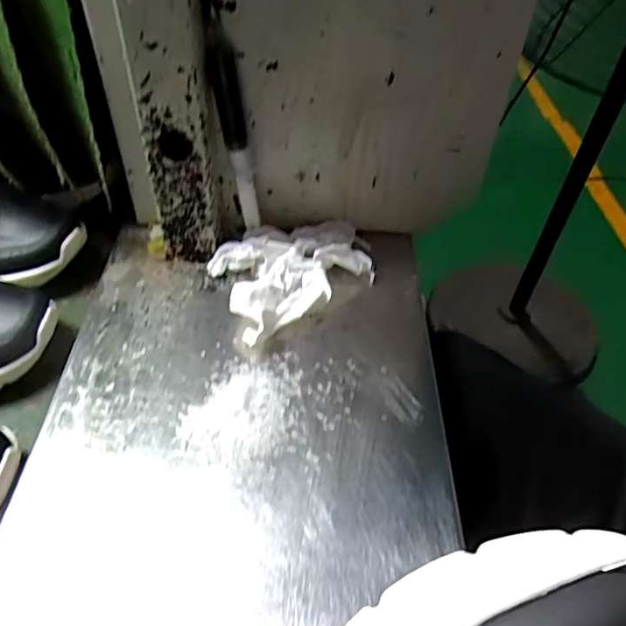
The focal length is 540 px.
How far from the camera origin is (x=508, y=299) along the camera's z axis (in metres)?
1.258

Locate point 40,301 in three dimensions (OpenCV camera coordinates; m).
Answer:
(-0.185, -0.008, 0.361)

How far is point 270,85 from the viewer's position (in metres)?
0.353

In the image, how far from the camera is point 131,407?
1.057 feet

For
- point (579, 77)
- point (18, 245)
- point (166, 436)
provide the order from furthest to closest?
point (579, 77)
point (18, 245)
point (166, 436)

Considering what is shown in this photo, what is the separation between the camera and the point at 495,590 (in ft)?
0.478

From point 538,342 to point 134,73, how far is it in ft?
3.711

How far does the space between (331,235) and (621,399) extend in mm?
1035

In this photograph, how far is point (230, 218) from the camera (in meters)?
0.426

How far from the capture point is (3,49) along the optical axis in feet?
1.110

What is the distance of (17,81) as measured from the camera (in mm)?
350

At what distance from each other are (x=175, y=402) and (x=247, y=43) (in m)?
0.223

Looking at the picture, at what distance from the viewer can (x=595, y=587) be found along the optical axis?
143 millimetres

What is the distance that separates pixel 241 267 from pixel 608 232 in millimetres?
1304

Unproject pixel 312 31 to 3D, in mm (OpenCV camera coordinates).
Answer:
(-1, -167, 327)

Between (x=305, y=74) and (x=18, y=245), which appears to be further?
(x=18, y=245)

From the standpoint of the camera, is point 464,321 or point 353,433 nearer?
point 353,433

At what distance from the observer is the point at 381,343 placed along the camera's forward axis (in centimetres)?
36.1

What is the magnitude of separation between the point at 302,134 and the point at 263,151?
0.099 feet

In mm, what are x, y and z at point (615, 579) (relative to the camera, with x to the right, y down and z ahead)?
(81, 71, 144)

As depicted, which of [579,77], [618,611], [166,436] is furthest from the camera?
[579,77]

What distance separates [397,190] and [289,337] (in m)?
0.142

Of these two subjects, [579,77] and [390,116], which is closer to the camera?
[390,116]
